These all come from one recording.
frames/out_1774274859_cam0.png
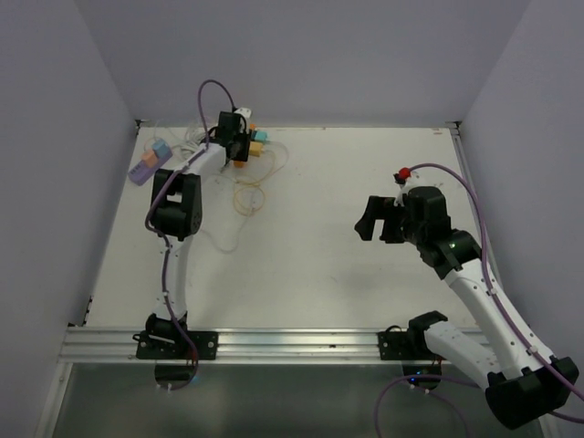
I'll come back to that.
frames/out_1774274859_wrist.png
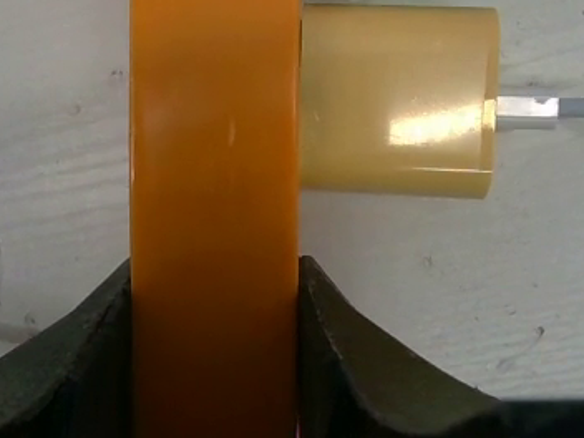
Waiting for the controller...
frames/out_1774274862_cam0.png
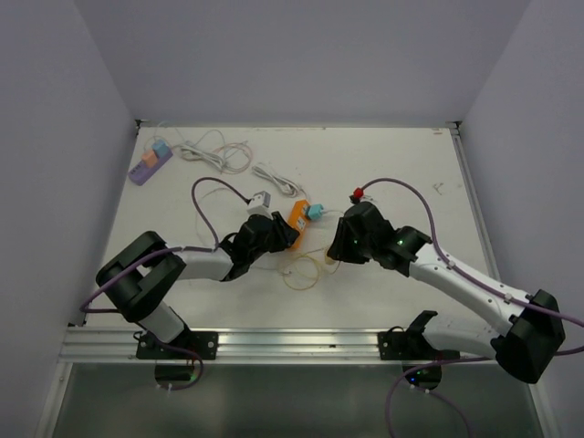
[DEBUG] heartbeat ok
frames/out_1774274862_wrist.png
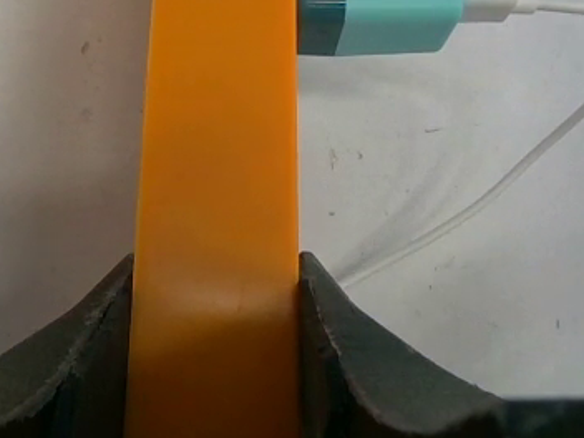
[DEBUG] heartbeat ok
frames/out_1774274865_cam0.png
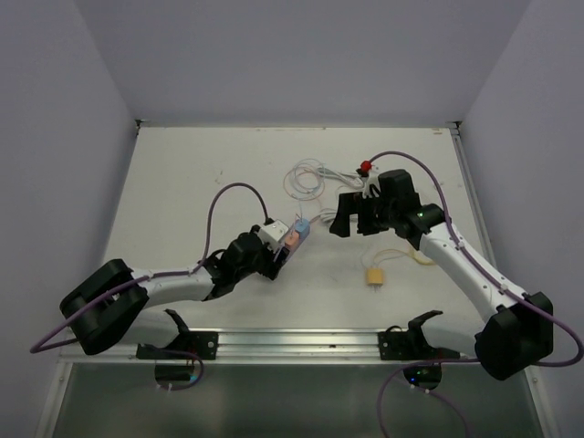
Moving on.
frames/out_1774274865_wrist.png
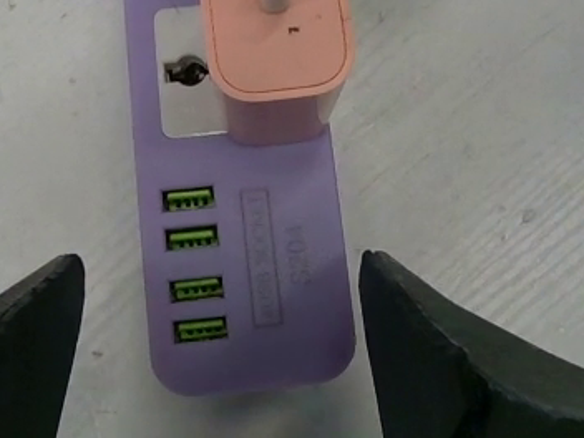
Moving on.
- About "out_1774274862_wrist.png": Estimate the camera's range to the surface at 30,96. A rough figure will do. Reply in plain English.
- Its depth is about 6in.
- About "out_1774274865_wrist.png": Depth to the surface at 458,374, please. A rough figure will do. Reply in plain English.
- Somewhere near 3in.
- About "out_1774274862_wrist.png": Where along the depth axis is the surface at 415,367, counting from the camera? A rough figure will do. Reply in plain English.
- It's 3in away.
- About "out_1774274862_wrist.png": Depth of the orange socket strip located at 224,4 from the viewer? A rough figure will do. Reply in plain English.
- Close to 5in.
